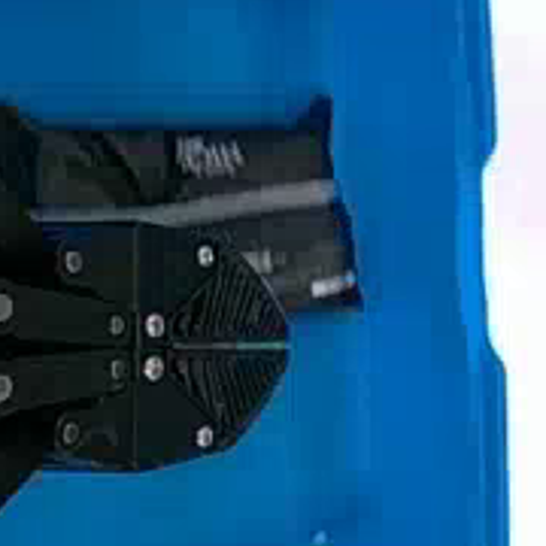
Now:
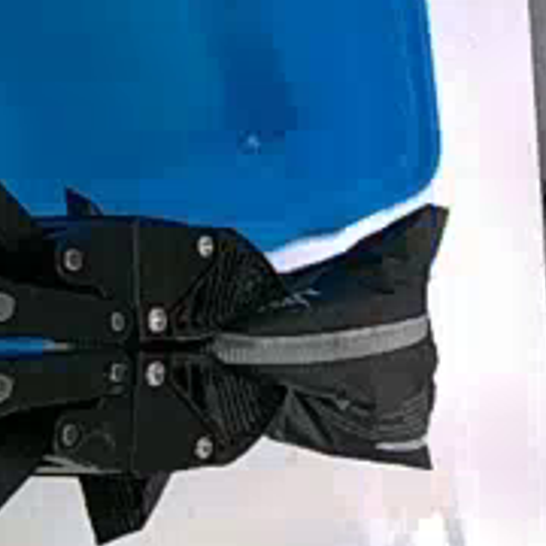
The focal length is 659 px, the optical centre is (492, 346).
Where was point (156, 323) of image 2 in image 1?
moved
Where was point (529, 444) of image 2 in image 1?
out of view
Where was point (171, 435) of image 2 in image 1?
on the gripper
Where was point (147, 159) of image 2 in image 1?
out of view
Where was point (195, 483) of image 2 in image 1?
out of view
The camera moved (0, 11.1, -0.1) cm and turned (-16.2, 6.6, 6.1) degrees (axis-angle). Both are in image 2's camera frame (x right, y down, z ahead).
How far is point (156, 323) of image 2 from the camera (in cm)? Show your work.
In image 1: it moved, so can't triangulate
Depth by eye ≈ 15.1 cm
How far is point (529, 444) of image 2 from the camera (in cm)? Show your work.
In image 1: out of view, so can't triangulate
Depth by eye ≈ 59.7 cm
